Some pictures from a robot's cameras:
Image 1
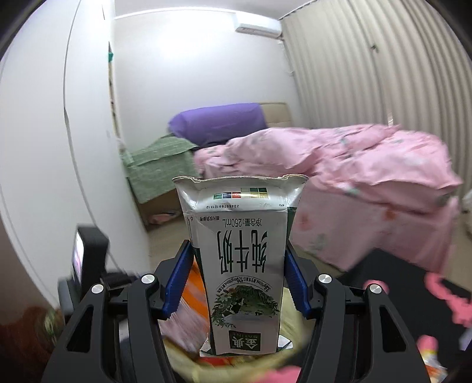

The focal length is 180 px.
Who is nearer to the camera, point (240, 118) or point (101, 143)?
Point (101, 143).

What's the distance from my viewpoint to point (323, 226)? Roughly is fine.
53 cm.

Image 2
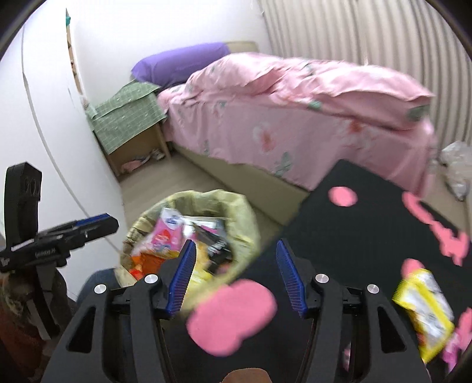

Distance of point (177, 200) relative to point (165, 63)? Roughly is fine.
181 cm.

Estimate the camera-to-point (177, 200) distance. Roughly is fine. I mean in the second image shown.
33 cm.

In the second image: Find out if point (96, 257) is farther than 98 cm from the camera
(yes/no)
No.

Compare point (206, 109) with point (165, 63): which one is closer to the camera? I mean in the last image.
Point (206, 109).

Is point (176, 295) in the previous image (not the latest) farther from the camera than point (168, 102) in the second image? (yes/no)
No.

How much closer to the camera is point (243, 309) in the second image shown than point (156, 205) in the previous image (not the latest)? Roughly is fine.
169 cm.

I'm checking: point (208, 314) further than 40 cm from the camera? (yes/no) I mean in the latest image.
No.

